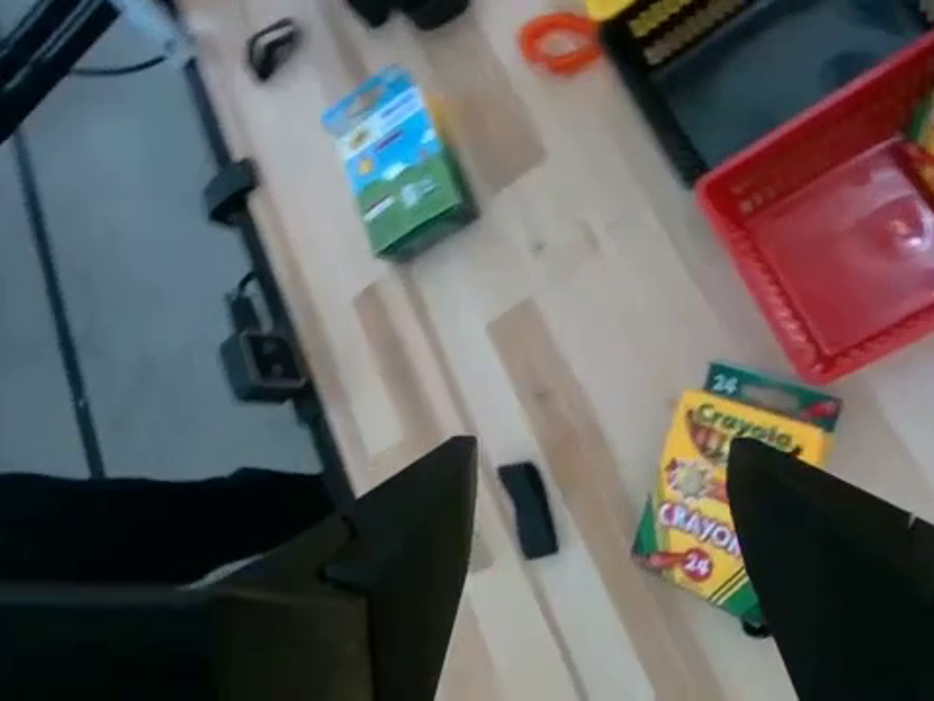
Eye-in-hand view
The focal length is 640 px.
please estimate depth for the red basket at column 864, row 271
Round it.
33 cm

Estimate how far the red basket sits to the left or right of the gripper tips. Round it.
right by 15 cm

